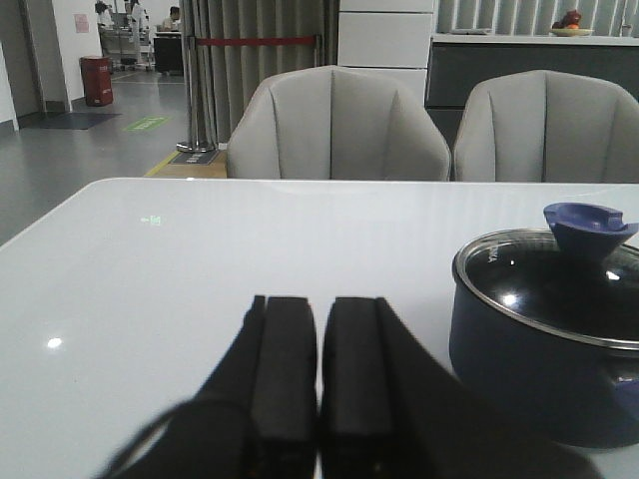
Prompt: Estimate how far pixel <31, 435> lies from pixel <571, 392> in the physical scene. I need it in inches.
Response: Approximately 14 inches

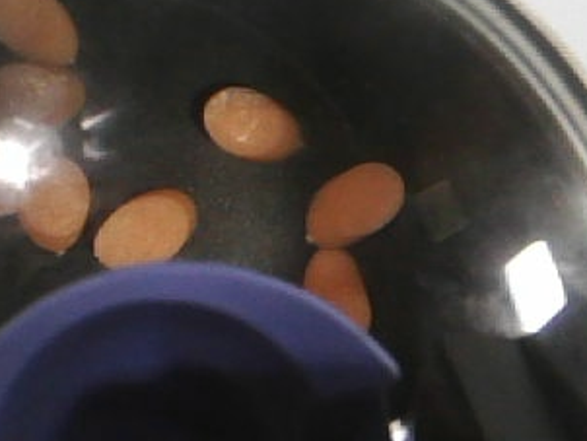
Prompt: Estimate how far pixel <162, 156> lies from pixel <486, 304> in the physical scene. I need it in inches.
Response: Approximately 3 inches

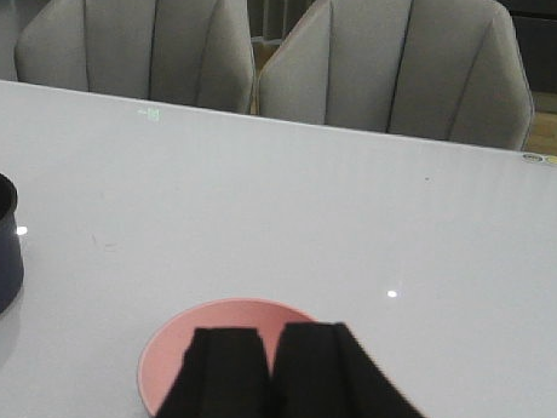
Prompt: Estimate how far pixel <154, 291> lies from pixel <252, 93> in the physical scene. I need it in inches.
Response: Approximately 25 inches

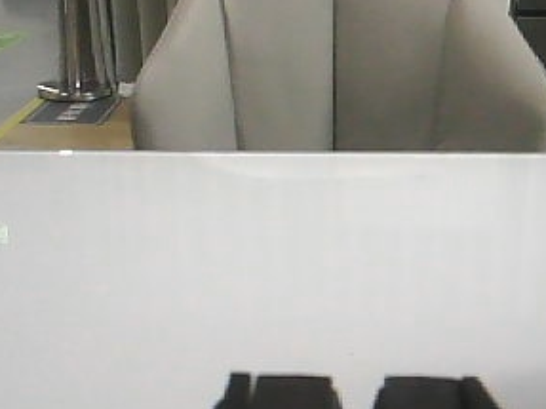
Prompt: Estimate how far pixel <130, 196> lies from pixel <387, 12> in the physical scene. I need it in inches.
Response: Approximately 19 inches

